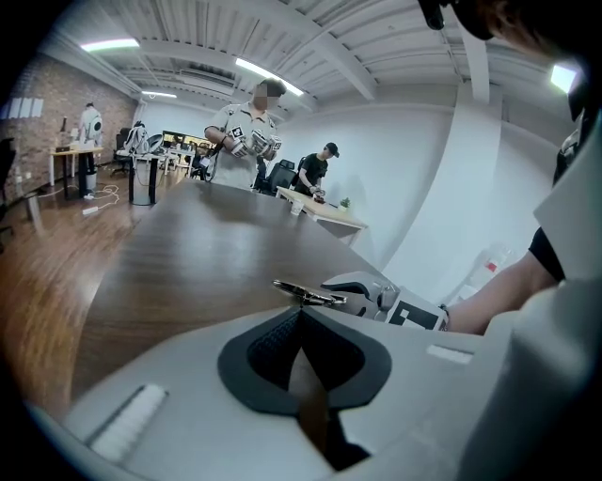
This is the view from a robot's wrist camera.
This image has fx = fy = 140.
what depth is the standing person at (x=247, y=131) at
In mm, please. About 846mm.
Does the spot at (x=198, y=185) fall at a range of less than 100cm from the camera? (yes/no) yes
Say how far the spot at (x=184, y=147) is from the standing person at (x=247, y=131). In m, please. Just about 4.644m.
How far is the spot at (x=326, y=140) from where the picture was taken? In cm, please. The spot at (x=326, y=140) sits about 259.7cm away.
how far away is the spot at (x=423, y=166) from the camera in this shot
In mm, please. About 1291mm.
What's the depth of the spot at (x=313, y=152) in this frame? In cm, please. About 291.6cm.
